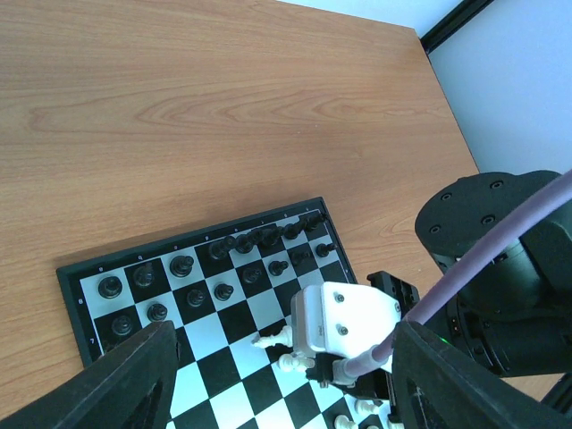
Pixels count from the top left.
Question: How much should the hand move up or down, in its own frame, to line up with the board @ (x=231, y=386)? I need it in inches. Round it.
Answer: down by 7 in

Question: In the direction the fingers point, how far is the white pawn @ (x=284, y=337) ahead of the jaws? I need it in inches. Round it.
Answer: 7 in

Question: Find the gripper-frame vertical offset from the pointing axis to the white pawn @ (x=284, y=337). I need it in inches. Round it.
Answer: down by 7 in

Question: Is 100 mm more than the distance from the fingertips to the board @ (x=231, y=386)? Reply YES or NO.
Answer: NO

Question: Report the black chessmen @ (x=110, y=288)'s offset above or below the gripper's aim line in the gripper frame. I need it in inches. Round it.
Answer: down by 4 in

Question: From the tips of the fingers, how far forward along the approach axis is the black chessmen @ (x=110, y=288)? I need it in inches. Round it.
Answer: 6 in

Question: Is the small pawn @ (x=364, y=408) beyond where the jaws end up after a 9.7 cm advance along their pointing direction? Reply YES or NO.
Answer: YES

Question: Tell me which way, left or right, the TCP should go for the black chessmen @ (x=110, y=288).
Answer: left

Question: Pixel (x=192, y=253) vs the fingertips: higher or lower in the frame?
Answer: higher

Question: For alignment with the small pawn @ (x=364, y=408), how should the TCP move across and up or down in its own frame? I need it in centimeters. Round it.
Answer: right by 8 cm and down by 26 cm

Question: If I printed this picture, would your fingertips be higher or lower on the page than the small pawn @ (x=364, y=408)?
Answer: higher

